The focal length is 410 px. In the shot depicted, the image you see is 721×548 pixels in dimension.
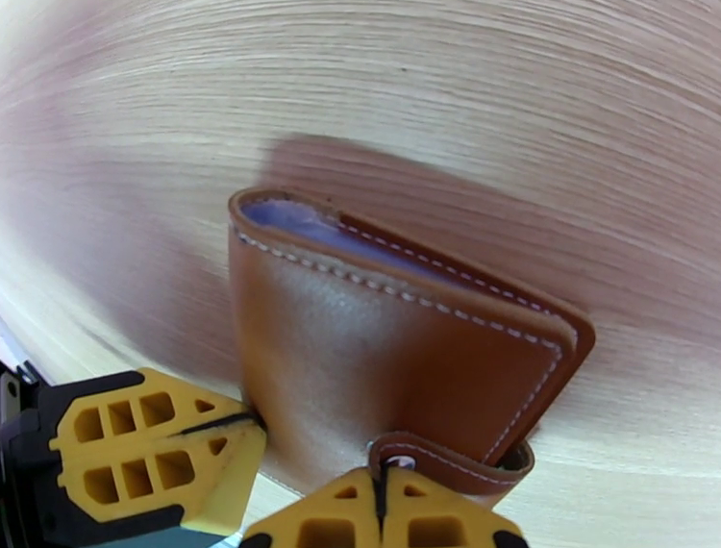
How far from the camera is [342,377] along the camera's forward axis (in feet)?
0.274

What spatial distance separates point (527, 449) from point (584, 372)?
0.023 m

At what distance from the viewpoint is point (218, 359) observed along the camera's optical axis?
5.15 inches

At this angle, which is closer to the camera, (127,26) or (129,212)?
(127,26)

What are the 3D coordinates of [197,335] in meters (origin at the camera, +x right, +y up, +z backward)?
(-0.056, -0.021, -0.130)

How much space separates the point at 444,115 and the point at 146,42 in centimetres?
8.1

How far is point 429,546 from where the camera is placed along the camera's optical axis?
0.068 m

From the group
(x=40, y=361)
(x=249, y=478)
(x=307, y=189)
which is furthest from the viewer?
(x=40, y=361)

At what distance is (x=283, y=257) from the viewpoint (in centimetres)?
7.4

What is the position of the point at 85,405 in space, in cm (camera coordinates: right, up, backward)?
(-8.2, -3.8, -9.3)

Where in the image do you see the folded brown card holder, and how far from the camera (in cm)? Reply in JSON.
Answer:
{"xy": [384, 361], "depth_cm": 7.6}

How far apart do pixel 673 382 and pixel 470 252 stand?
0.189 feet

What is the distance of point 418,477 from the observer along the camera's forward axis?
3.19 inches

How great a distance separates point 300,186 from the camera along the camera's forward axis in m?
0.084

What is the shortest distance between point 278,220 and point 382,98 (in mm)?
31

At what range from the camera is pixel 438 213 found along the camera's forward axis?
0.075 metres

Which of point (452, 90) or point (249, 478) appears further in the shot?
point (249, 478)

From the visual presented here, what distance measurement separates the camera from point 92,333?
182 mm
